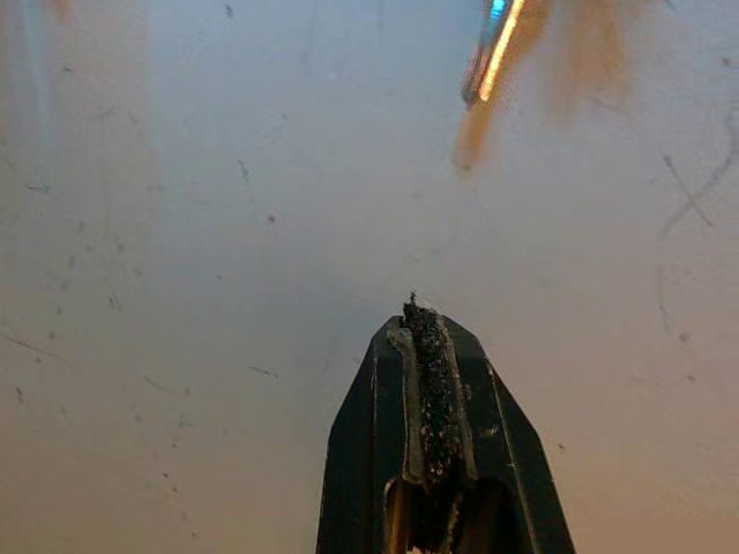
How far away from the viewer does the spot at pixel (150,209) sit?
0.140 m
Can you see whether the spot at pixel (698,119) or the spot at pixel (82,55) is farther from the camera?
the spot at pixel (82,55)
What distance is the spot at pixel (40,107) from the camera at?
0.140 m
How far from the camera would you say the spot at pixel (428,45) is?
0.107 m
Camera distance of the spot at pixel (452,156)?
0.112 m
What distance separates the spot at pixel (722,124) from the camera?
0.098 m
